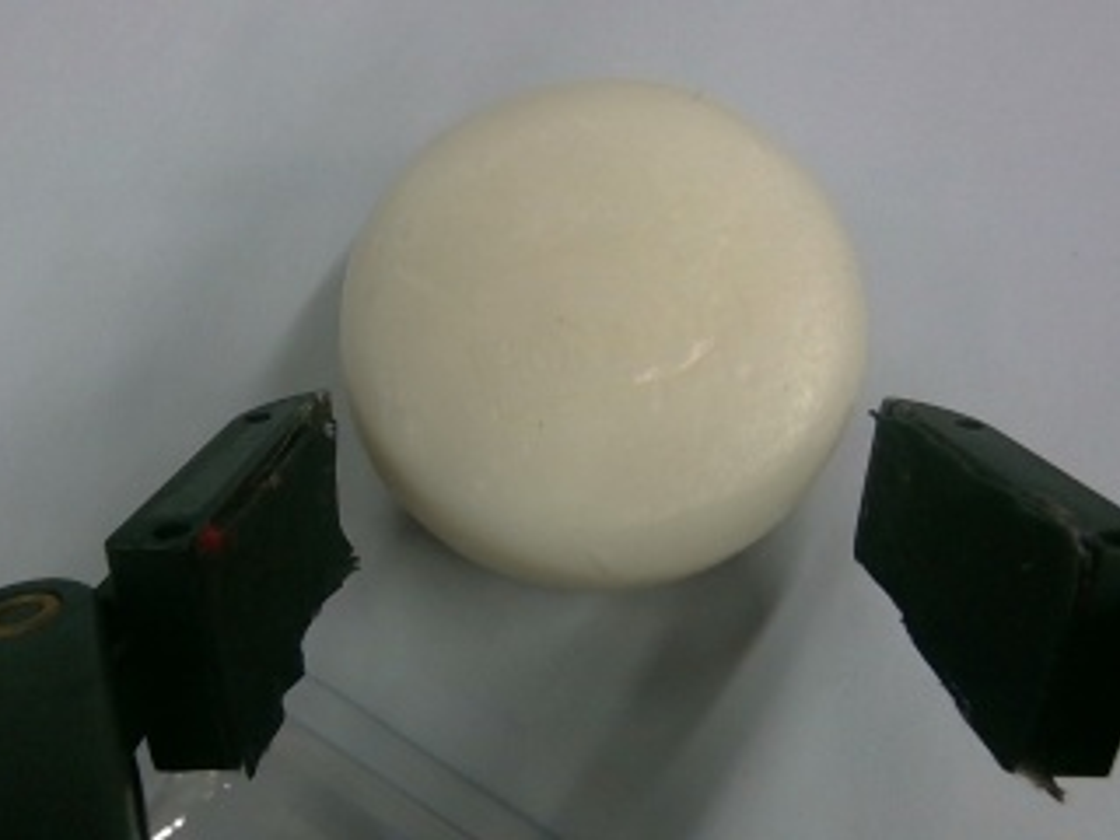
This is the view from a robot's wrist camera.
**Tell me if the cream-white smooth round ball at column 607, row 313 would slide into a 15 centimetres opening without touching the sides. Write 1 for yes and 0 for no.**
1

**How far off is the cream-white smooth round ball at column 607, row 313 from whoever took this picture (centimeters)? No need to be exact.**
9 centimetres

